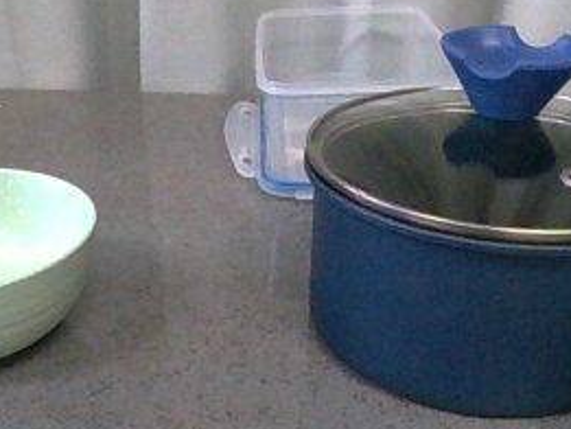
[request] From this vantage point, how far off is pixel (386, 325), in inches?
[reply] 14 inches.
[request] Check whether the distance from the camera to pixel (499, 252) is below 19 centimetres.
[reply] No.
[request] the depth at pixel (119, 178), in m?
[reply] Around 0.59 metres.
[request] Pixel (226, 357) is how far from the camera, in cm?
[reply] 40 centimetres.
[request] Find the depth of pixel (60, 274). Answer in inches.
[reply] It's 15 inches away.
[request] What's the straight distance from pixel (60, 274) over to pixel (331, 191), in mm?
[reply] I'd say 122 millimetres.
